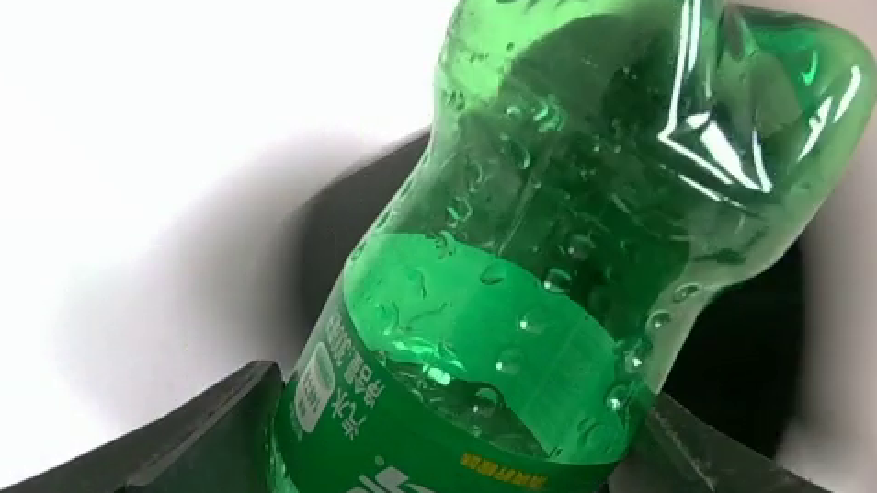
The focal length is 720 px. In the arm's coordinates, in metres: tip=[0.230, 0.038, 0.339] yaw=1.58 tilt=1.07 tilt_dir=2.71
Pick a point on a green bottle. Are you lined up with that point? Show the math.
Green bottle: pixel (572, 219)
Spot straight below the gripper: (106, 343)
Error right in the image ≈ -0.011 m (measured in the arm's xy plane; from this camera angle, the point appears right of the landing spot)
Error up in the image ≈ 0.026 m
Image right, in the arm's axes = (cos(yaw), sin(yaw)) = (cos(1.58), sin(1.58)) = (-0.009, 1.000)
Image up, in the arm's axes = (-sin(yaw), cos(yaw)) = (-1.000, -0.009)
Move = error right × image right + error up × image up = -0.011 × (-0.009, 1.000) + 0.026 × (-1.000, -0.009) = (-0.026, -0.011) m
Target = tip + move = (0.230, 0.038) + (-0.026, -0.011) = (0.204, 0.027) m
Distance to move = √((-0.026)² + (-0.011)²) = 0.028 m
Lined up (within 0.02 m)? 0.028 ≥ 0.02, so no
